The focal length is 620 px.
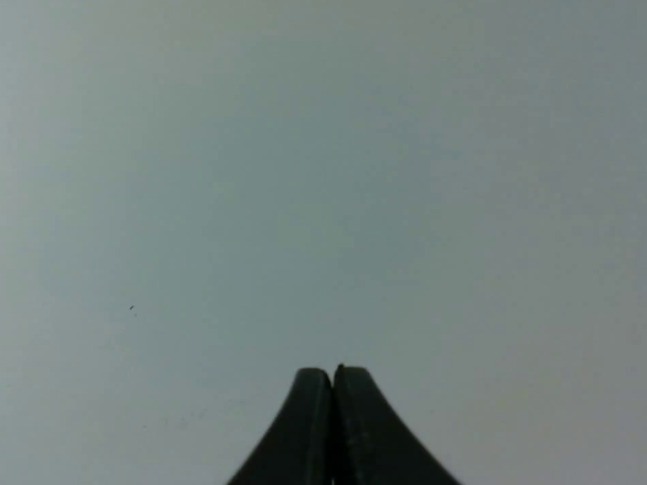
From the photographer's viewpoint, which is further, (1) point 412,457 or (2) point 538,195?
(2) point 538,195

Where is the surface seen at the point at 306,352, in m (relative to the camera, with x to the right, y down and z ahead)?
(-0.014, 0.095, 0.531)

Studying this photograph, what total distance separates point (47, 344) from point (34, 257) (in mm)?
79

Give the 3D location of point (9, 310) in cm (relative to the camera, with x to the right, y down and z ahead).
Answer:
(-28.3, 6.1, 55.4)

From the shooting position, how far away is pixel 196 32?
510mm

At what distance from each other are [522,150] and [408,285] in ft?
0.463

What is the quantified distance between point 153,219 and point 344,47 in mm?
216

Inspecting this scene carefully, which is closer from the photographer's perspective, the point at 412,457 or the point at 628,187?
the point at 412,457

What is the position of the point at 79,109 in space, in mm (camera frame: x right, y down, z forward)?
(-208, -114, 527)

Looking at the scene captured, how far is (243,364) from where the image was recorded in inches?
21.18

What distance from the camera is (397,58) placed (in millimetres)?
497

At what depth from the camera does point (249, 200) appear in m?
0.522

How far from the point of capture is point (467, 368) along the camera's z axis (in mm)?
518

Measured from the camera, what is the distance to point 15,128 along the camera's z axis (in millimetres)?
534

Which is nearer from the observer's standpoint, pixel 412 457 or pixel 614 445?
pixel 412 457

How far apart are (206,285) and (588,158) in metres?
0.329

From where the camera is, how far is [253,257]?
20.76 inches

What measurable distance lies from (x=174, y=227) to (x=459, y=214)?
24.2 cm

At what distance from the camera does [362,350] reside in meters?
0.526

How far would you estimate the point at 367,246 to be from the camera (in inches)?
20.32

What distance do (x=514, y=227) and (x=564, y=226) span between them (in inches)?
1.49
